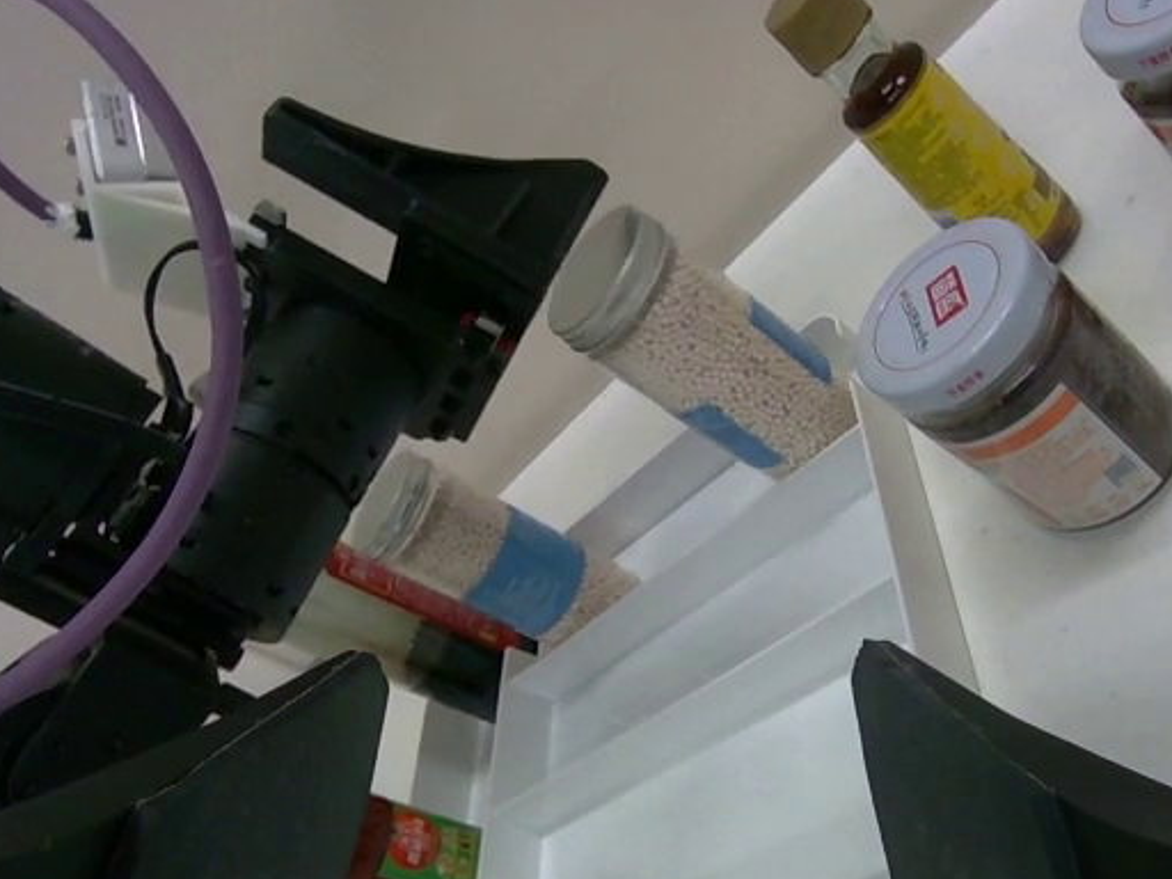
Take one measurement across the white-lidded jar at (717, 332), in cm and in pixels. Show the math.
Real size ≈ 5.7 cm
Edges: (660, 405), (748, 293)
Apparent size = √((748 − 660)² + (405 − 293)²) = 142 px
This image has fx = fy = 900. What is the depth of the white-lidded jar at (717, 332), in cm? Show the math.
Depth = focal length × real size ÷ apparent size = 900 × 5.7 ÷ 142 = 36.1 cm
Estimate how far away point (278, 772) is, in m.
0.106
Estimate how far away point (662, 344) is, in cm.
34.6
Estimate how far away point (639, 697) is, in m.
0.466
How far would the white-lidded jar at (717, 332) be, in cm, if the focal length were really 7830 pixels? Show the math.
Depth = focal length × real size ÷ apparent size = 7830 × 5.7 ÷ 142 = 314.3 cm
